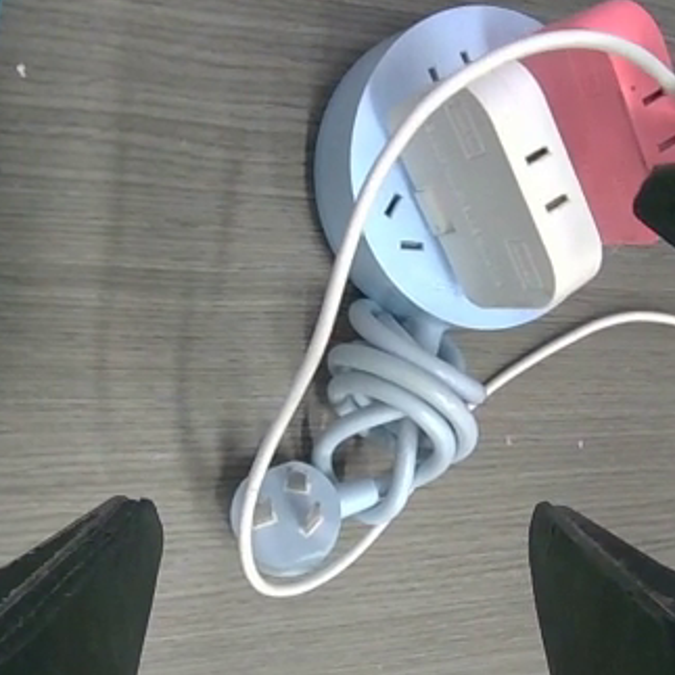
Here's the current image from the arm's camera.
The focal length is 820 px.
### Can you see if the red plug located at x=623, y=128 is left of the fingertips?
No.

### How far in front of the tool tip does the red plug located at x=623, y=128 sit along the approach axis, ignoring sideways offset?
It's 4.4 inches.

